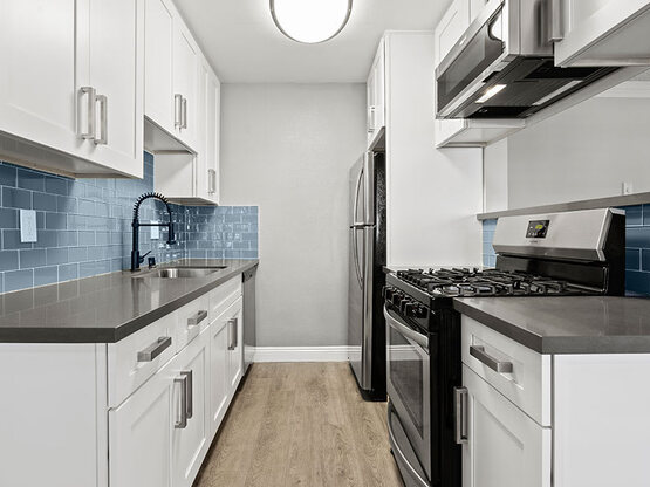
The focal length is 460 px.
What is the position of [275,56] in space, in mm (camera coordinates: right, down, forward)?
(-363, -1370, 3341)

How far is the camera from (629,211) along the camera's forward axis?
5.27 feet

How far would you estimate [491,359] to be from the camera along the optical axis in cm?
118

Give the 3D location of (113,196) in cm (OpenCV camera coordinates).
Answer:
(-111, -25, 236)

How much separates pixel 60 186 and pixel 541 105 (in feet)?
6.86

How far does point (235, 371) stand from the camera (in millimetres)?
2893

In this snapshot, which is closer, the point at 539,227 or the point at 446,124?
the point at 539,227

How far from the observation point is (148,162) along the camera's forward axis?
116 inches

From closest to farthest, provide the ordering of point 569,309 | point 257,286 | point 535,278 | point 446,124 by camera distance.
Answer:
point 569,309, point 535,278, point 446,124, point 257,286

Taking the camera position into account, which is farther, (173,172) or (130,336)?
(173,172)

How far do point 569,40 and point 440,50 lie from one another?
4.91 ft

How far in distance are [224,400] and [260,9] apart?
7.35 feet

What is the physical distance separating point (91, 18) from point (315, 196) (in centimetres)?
256

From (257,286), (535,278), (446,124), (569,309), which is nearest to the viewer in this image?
(569,309)

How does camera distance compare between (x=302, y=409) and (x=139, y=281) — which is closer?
(x=139, y=281)

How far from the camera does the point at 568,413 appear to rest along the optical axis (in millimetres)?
973

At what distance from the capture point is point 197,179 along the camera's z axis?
308 cm

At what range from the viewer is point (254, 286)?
3726 millimetres

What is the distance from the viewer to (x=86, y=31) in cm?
145

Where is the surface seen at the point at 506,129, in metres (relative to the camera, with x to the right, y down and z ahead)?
(0.92, -0.58, 2.37)

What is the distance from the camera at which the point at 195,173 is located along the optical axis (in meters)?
3.05

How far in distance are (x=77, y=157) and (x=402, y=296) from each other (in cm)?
132

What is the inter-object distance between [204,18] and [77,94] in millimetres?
1615
